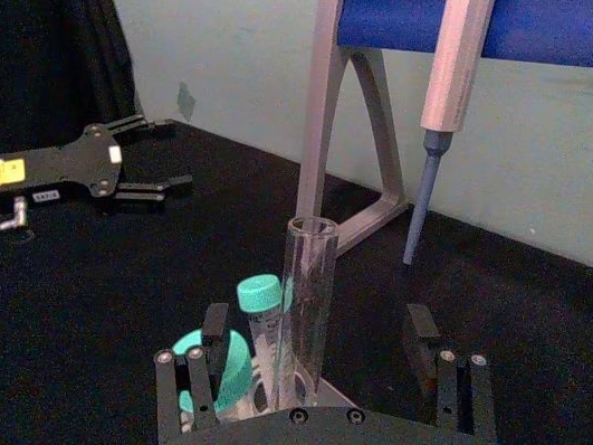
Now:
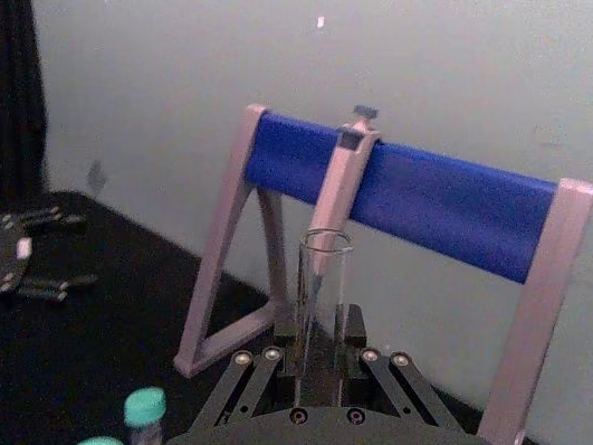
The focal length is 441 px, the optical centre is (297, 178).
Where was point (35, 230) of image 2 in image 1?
[124, 140]
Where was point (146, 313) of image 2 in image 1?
[254, 221]
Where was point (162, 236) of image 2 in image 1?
[259, 149]
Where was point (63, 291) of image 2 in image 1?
[160, 192]
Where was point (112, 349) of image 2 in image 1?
[224, 256]
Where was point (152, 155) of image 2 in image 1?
[234, 65]
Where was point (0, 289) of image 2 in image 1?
[98, 194]
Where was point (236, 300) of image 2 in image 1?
[344, 202]
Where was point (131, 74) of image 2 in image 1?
out of view
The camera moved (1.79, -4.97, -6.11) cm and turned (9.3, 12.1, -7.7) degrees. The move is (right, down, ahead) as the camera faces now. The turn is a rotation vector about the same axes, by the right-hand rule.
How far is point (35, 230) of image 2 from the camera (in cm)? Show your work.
In image 1: (124, 140)
Lens distortion: small
Without the rotation = (124, 140) rotated by (-9.3, -12.1, 7.7) degrees = (9, 179)
Parallax in y = 179 - 230 = -51 px
Pixels from centre = 179 - 178 = 1 px
Depth = (focal length × move down - pixels from centre × move ahead) / parallax = (441 × (-4.97) - 1 × (-6.11)) / (-51) = (-2191.77 - (-6.11)) / (-51) = -2185.66 / (-51) = 42.9 cm
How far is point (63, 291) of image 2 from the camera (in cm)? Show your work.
In image 1: (160, 192)
Lens distortion: small
Without the rotation = (160, 192) rotated by (-9.3, -12.1, 7.7) degrees = (40, 242)
Parallax in y = 242 - 291 = -49 px
Pixels from centre = 242 - 178 = 64 px
Depth = (focal length × move down - pixels from centre × move ahead) / parallax = (441 × (-4.97) - 64 × (-6.11)) / (-49) = (-2191.77 - (-391.04)) / (-49) = -1800.73 / (-49) = 36.7 cm
